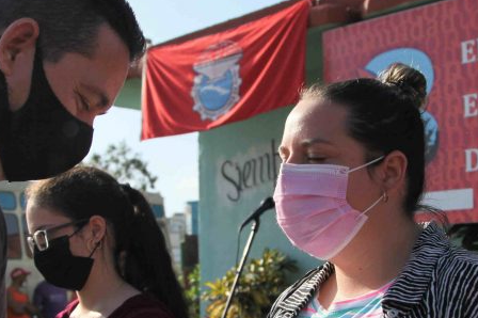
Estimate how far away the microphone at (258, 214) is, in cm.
428.1
